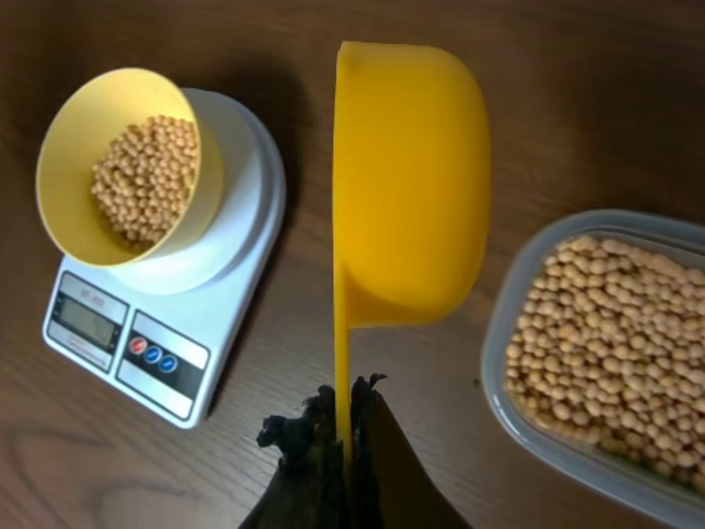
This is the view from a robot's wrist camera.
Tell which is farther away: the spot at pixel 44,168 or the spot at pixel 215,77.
the spot at pixel 215,77

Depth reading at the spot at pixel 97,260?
27.3 cm

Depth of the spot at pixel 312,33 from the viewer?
34.0 cm

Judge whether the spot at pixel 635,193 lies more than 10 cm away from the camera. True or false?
true

